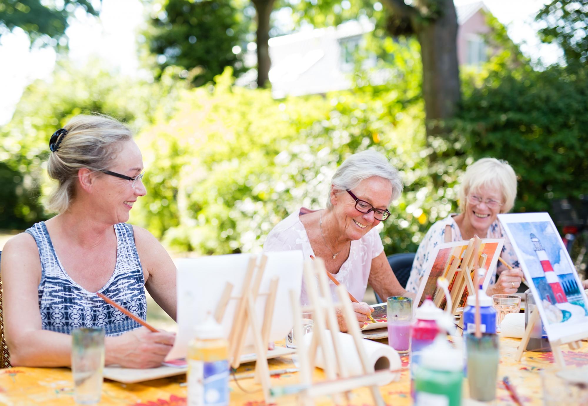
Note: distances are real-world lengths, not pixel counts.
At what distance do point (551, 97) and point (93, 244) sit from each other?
217 inches

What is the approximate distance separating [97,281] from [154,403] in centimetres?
82

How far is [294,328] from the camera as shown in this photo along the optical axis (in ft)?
4.60

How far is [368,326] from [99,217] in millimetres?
1113

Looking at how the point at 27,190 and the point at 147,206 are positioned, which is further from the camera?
the point at 27,190

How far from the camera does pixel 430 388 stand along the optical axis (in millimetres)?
1047

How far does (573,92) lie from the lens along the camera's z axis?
6121 millimetres

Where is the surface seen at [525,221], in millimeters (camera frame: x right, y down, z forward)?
(830, 67, 1983)

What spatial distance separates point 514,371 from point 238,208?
572 centimetres

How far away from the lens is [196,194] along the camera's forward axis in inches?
325

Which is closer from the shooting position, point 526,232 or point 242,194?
point 526,232

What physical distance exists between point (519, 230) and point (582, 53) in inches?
223

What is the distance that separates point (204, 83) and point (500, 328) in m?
14.4

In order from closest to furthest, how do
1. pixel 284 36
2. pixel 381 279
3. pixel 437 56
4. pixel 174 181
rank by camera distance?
1. pixel 381 279
2. pixel 437 56
3. pixel 174 181
4. pixel 284 36

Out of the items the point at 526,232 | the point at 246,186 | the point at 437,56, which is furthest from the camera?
the point at 246,186

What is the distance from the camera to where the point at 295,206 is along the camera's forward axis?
21.1ft

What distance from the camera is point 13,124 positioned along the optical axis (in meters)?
13.4

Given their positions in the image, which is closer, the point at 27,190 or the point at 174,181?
the point at 174,181

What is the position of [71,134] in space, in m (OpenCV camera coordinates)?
(-0.85, -0.26, 2.10)

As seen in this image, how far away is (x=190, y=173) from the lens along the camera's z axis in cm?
857

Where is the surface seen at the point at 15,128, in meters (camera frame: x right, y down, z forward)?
(-6.67, -1.78, 13.25)

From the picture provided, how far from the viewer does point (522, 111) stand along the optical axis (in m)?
6.23

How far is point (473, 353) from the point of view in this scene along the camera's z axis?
4.68 ft
